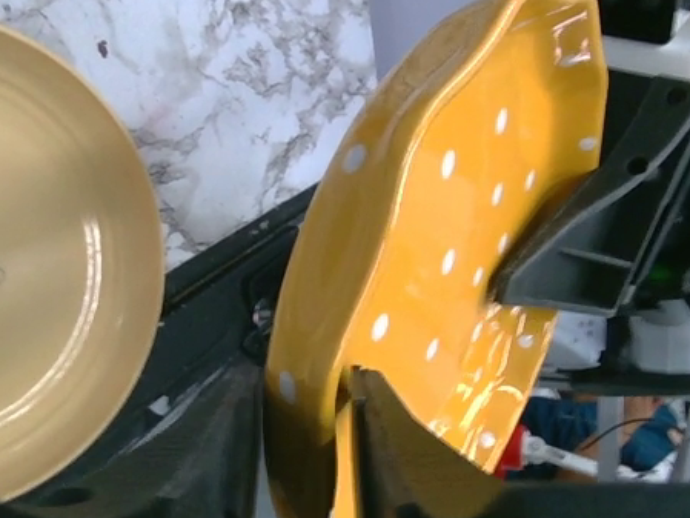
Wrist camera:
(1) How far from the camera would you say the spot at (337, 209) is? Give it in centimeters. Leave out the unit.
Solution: 13.1
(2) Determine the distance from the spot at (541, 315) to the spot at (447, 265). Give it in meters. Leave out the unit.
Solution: 0.084
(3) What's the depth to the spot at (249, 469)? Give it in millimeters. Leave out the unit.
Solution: 111
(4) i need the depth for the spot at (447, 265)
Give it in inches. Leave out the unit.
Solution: 7.8
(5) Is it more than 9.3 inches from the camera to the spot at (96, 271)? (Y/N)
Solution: Y
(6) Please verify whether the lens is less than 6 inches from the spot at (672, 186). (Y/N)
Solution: N
